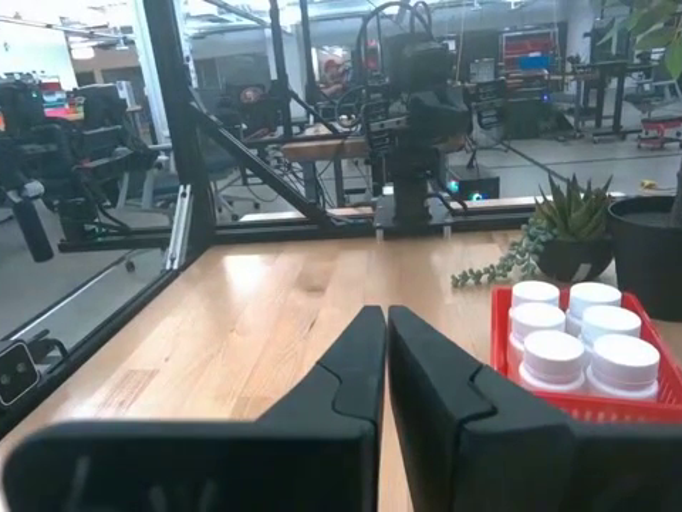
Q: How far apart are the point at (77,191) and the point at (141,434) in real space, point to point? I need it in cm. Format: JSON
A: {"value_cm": 89.5}
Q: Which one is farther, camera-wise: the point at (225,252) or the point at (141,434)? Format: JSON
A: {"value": "point at (225,252)"}
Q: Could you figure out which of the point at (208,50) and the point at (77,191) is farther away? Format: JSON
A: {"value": "point at (208,50)"}
